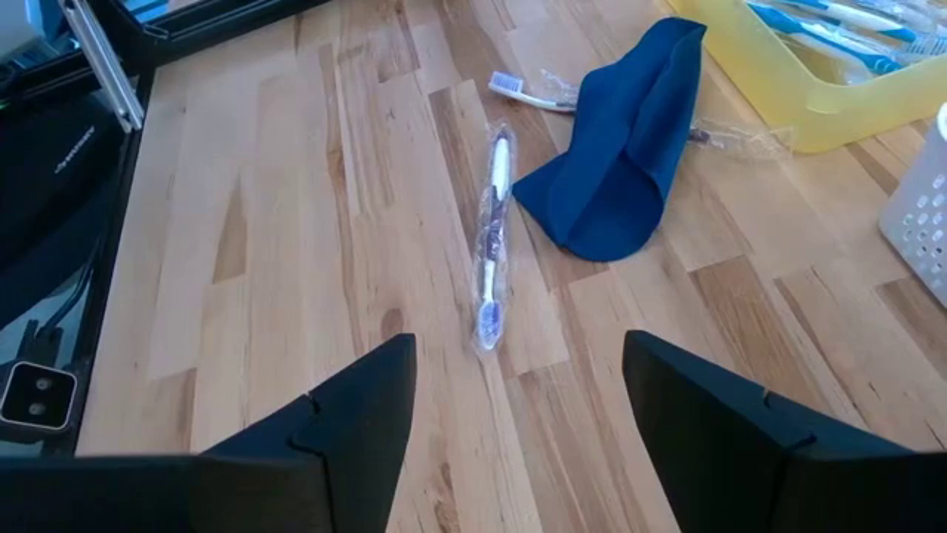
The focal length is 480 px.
Suppose the lens faces north horizontally: is the blue-and-white handle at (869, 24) more to the west or east of the image centre? Answer: east
If I rotate the picture 270 degrees clockwise, is the gripper above or below the blue-and-white handle? Answer: below
